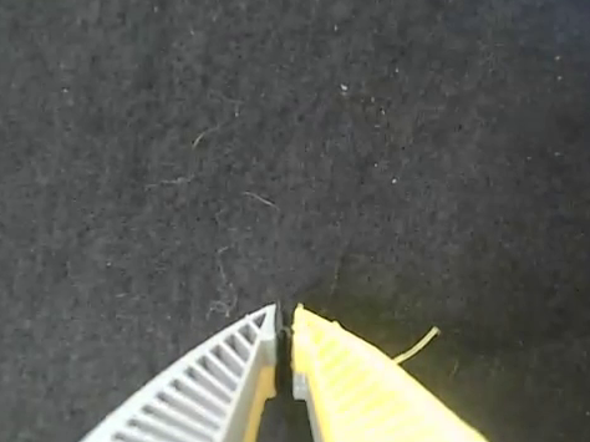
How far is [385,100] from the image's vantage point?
0.15m

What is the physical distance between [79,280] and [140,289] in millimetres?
16

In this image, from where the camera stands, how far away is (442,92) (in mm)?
146

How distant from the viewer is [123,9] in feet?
0.50

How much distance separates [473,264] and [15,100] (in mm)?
128

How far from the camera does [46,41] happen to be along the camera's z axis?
15.4 cm

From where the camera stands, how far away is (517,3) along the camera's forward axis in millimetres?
146

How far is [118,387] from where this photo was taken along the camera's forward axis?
0.15 meters

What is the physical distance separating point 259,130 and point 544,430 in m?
0.10

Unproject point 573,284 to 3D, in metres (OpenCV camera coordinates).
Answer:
(0.070, 0.016, 0.141)

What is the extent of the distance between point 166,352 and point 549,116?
11.6 cm

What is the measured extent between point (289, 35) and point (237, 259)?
0.200ft

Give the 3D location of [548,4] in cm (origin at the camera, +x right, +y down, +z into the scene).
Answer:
(6.6, -5.7, 14.5)

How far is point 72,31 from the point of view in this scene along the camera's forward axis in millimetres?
154

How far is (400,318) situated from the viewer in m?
0.14

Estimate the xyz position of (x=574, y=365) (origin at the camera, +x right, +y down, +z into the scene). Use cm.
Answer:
(6.9, 3.6, 14.0)

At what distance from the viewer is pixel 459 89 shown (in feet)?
0.48
